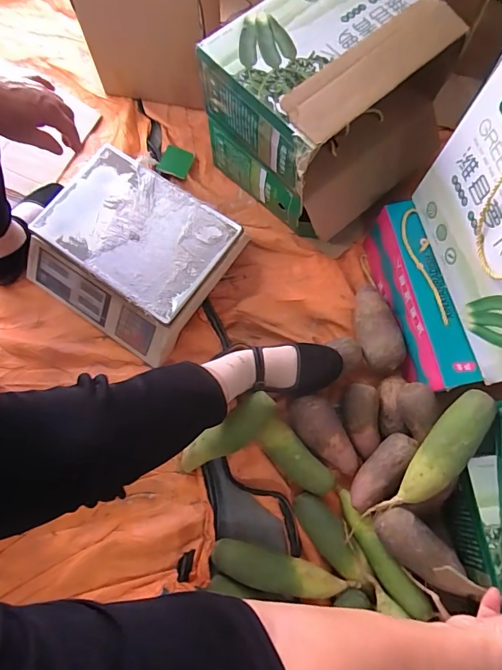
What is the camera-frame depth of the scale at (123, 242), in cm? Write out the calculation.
Edges: (57, 194), (206, 298)
Actual size across the view ≈ 35.2 cm
Size in the image = √((206 - 57)² + (298 - 194)²) = 182 px
Focal length ≈ 390 px
Distance = focal length × actual size / size in the image = 390 × 35.2 / 182 = 75.4 cm
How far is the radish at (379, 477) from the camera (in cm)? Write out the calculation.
Edges: (406, 435), (359, 512)
Actual size across the view ≈ 14.6 cm
Size in the image = √((406 - 359)² + (512 - 435)²) = 90 px
Distance = focal length × actual size / size in the image = 390 × 14.6 / 90 = 63.3 cm
